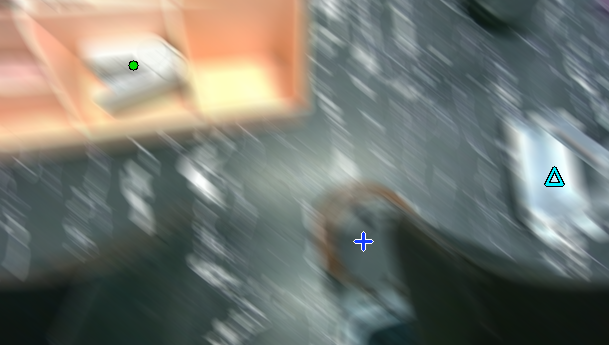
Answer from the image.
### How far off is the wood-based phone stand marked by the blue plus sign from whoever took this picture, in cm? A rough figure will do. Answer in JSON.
{"value_cm": 21}

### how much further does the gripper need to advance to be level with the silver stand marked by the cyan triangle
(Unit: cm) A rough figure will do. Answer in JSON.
{"value_cm": 11}

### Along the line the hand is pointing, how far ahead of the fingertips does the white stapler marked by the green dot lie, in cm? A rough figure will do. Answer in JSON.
{"value_cm": 12}

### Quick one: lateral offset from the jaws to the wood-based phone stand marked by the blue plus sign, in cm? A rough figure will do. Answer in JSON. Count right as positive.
{"right_cm": 5}

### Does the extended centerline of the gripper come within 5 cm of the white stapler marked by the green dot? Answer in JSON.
{"value": false}

